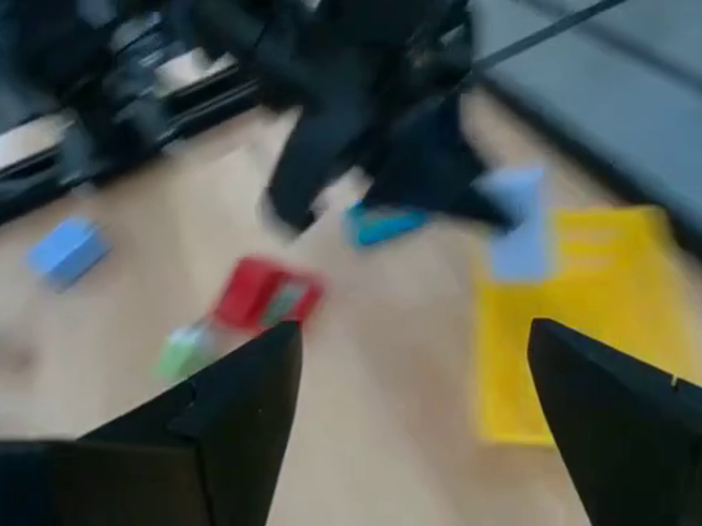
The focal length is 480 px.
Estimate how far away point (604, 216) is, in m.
0.316
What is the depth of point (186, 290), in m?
0.412
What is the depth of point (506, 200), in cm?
24.5
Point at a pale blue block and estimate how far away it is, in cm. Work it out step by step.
Position in the image: (72, 249)
Opposite edges: (51, 233), (85, 271)
Span in the image = √((85 − 51)² + (271 − 233)²) = 51 px
Real span ≈ 4.7 cm
Distance from the camera = focal length × real span ÷ span in the image = 480 × 4.7 ÷ 51 = 44.2 cm
